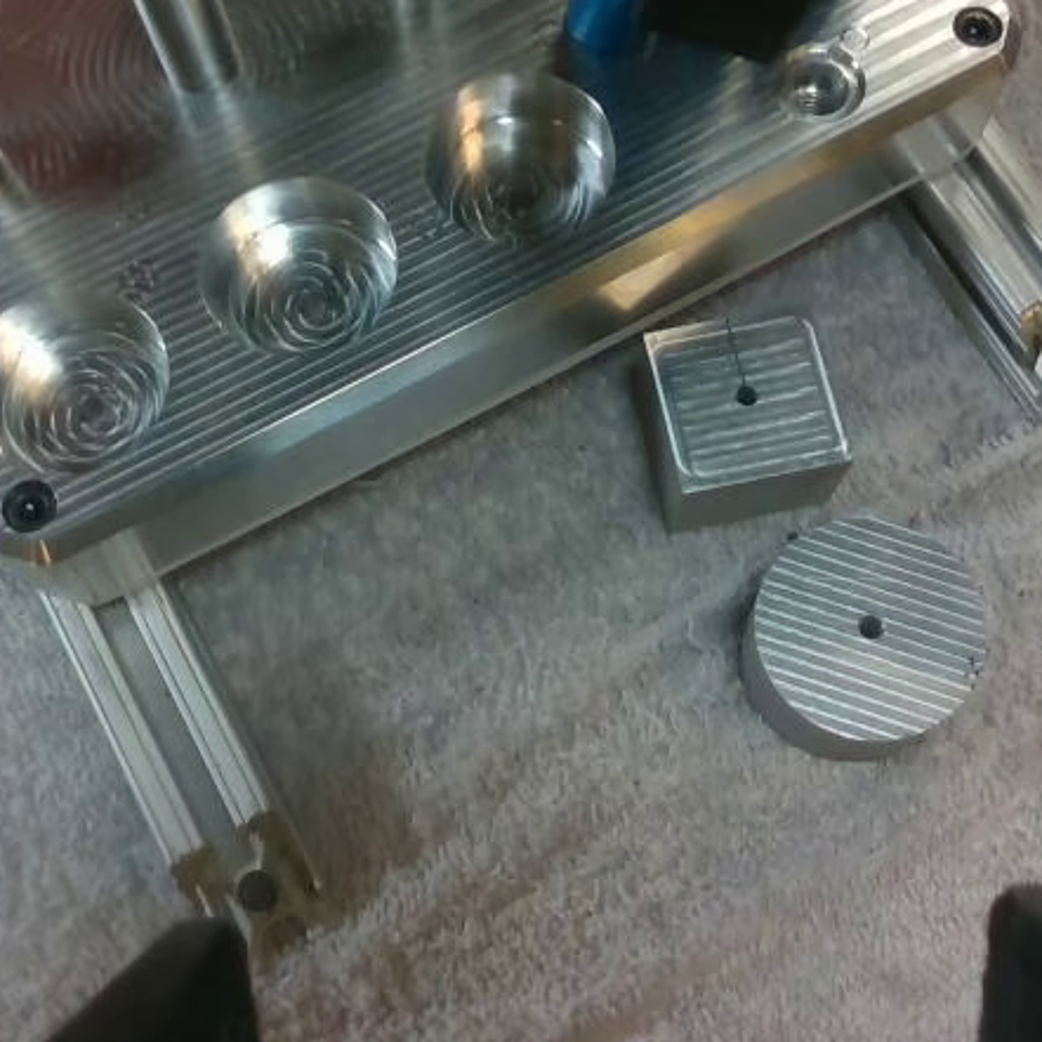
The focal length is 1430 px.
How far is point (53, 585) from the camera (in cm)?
29.8
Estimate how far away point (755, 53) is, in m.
0.310
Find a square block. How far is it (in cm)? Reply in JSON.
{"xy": [746, 416], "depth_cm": 31.7}
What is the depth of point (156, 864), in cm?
31.8
